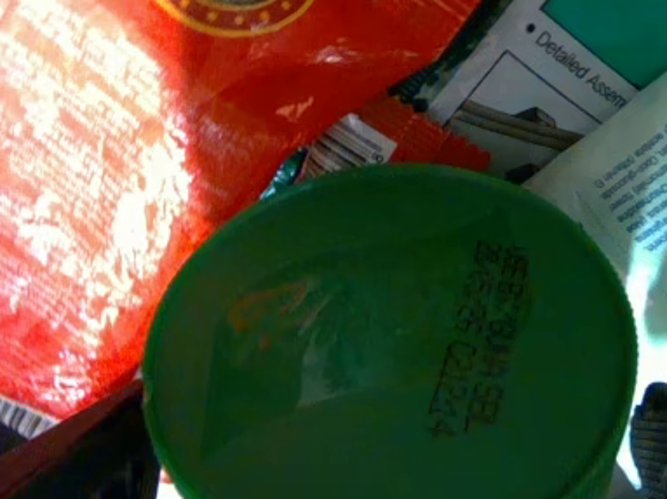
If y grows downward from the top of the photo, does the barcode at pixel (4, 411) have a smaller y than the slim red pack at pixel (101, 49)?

no

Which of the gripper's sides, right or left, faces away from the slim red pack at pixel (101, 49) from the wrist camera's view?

right

